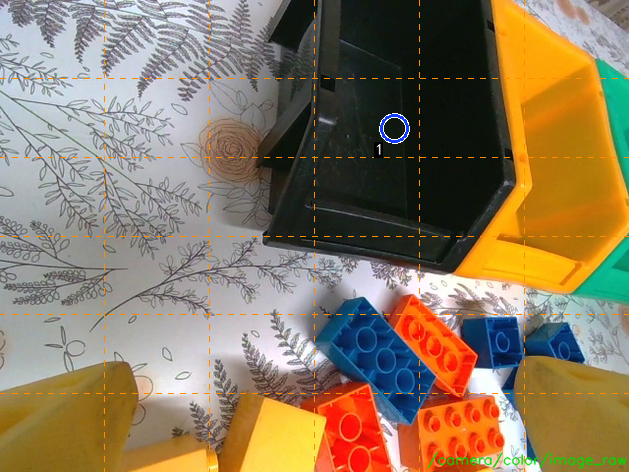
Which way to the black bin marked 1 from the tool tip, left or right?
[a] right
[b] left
[a]
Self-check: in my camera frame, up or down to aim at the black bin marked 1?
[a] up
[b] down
[a]
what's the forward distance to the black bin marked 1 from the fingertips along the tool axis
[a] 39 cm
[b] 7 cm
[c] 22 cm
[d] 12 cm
[c]
